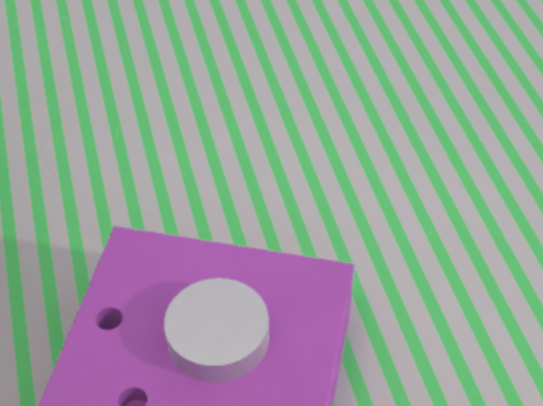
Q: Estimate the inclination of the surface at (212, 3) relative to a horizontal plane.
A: ~0°
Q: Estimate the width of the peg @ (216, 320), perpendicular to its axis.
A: ~3 cm
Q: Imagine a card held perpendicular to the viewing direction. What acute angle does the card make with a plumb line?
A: ~49°
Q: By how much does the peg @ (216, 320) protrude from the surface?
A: ~1 cm
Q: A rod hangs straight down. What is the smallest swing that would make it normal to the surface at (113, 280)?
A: ~0°
